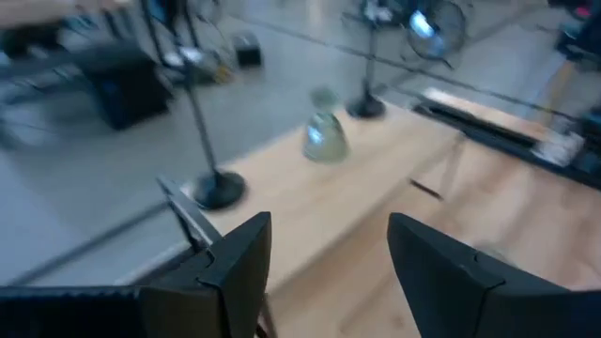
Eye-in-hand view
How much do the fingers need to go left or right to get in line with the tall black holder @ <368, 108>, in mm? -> Right by 100 mm.
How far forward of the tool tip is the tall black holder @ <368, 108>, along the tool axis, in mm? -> ~428 mm.
